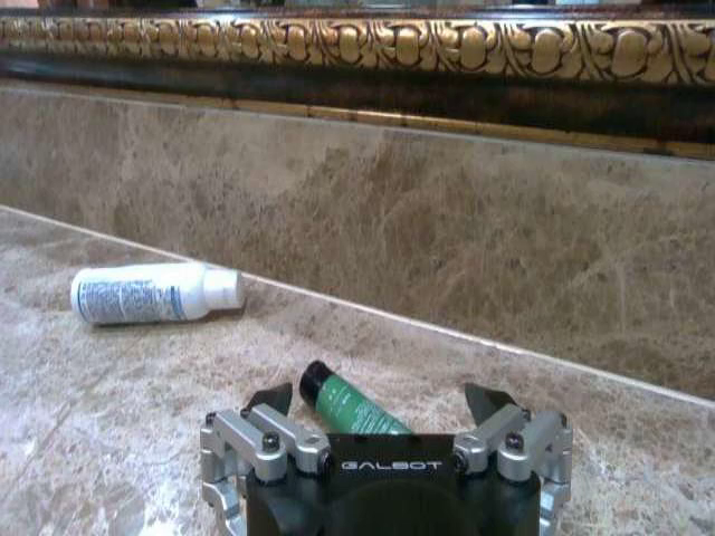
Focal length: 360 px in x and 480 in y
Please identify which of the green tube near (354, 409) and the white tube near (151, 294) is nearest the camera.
green tube
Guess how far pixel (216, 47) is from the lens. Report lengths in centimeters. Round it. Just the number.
27
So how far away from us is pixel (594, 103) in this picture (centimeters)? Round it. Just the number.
21
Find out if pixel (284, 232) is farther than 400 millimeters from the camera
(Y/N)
N
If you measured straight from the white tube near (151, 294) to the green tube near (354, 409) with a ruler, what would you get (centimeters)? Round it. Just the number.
19
